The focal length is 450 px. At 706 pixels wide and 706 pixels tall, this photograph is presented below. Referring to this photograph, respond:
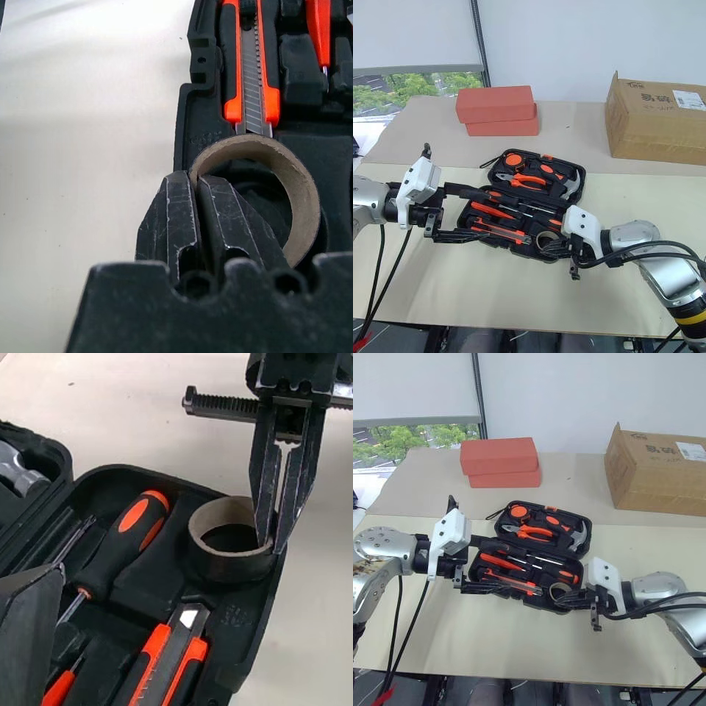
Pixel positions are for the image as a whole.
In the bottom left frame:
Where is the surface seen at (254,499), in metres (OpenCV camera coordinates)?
(0.042, -0.016, 0.241)

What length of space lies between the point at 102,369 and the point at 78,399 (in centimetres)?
5.2

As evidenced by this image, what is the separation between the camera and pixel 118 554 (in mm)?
252

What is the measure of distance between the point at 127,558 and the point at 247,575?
69mm

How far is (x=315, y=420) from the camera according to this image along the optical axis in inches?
9.33

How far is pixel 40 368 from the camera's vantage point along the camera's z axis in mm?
424

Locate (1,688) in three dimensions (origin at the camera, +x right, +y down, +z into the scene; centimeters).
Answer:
(-2.7, 2.4, 6.6)

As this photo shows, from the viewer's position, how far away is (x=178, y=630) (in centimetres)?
21.8

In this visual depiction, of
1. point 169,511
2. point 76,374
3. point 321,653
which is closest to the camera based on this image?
point 321,653

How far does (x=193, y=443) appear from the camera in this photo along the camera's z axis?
347mm

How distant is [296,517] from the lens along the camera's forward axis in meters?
0.23

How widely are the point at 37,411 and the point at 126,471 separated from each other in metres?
0.14

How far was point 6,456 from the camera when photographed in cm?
30.4

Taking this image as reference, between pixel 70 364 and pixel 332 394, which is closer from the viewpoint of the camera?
pixel 332 394

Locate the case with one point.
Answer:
[254, 624]

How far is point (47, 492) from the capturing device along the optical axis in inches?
10.83

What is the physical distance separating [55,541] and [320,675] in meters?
0.16

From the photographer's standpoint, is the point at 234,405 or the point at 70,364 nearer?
the point at 234,405
